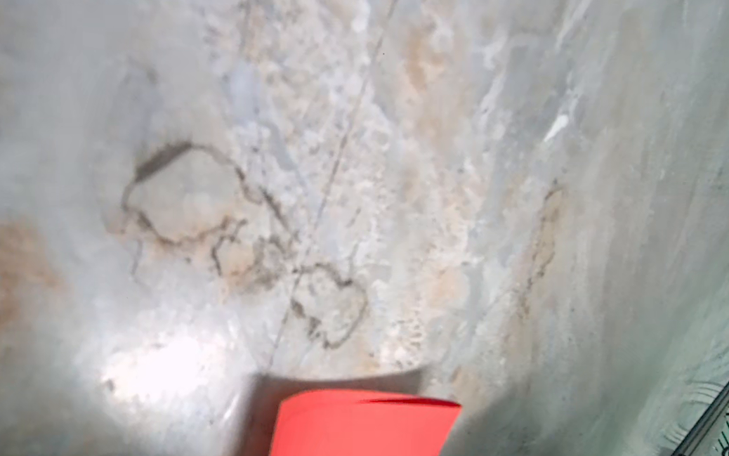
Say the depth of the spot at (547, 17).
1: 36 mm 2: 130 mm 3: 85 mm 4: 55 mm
2
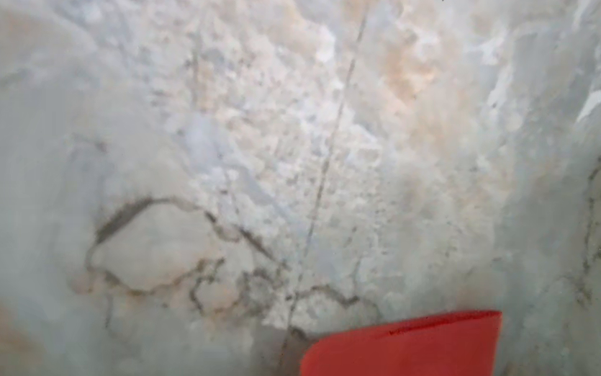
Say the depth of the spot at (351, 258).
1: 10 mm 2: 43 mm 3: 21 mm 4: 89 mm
4
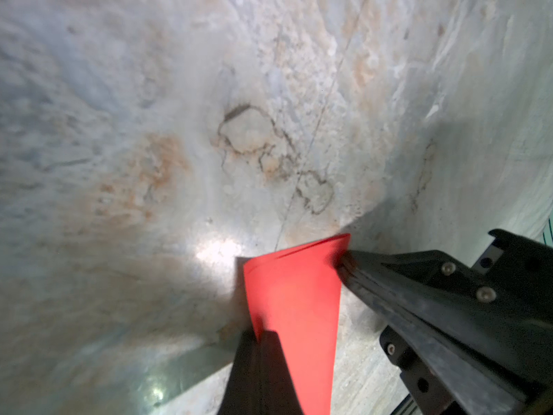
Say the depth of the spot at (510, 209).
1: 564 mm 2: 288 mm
2
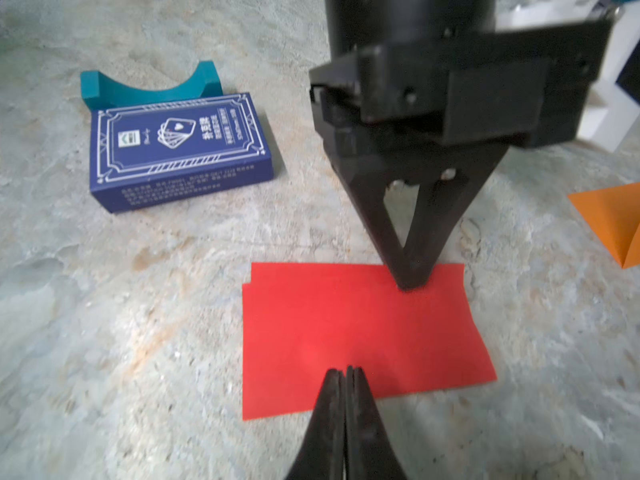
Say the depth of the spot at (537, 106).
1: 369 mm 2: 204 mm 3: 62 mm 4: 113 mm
3
